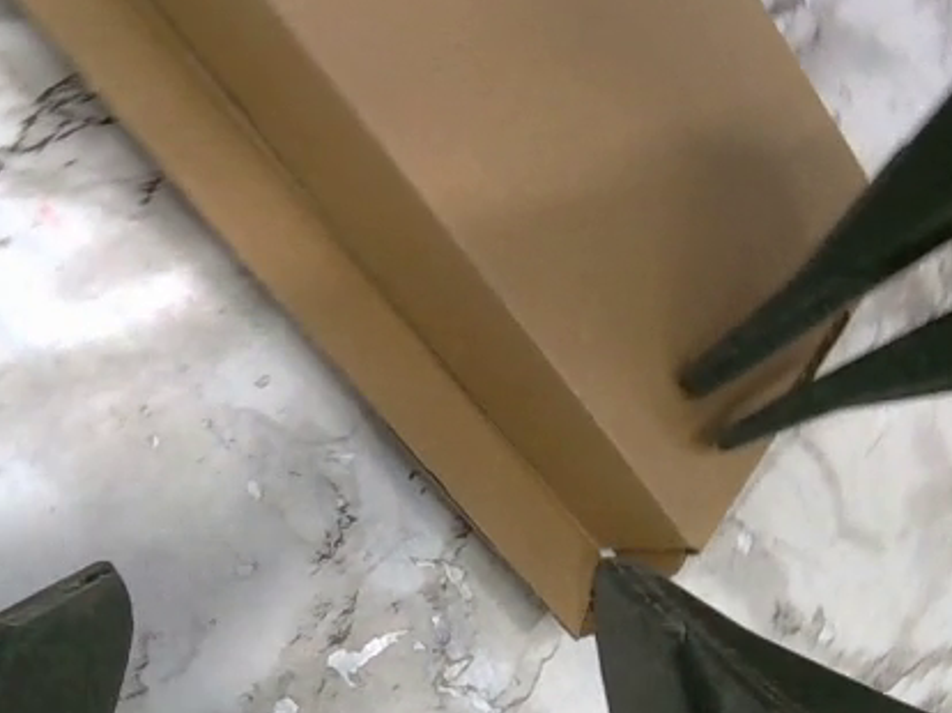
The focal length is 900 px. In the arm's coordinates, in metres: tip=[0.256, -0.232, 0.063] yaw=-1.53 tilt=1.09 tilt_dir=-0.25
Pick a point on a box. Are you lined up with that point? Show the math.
Box: at (516, 146)
Going straight down, the gripper lands at: (253, 583)
Error right in the picture ≈ 0.045 m
Error up in the picture ≈ 0.094 m
Picture right, in the arm's axes = (cos(yaw), sin(yaw)) = (cos(-1.53), sin(-1.53)) = (0.041, -0.999)
Picture up, in the arm's axes = (-sin(yaw), cos(yaw)) = (0.999, 0.041)
Move = error right × picture right + error up × picture up = 0.045 × (0.041, -0.999) + 0.094 × (0.999, 0.041) = (0.096, -0.041) m
New position = tip + move = (0.256, -0.232) + (0.096, -0.041) = (0.352, -0.273) m
Length of the move = √(0.096² + (-0.041)²) = 0.104 m
Lined up (within 0.02 m)? 0.104 ≥ 0.02, so no
